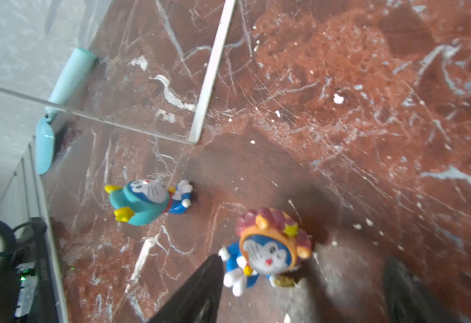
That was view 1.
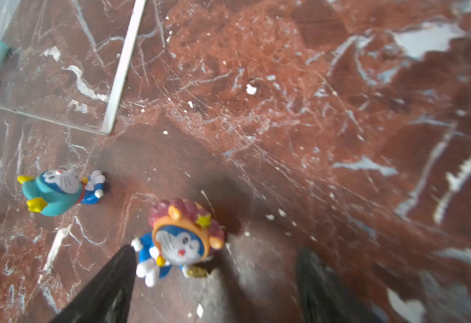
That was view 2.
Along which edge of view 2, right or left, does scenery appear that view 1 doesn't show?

right

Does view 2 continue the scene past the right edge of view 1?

yes

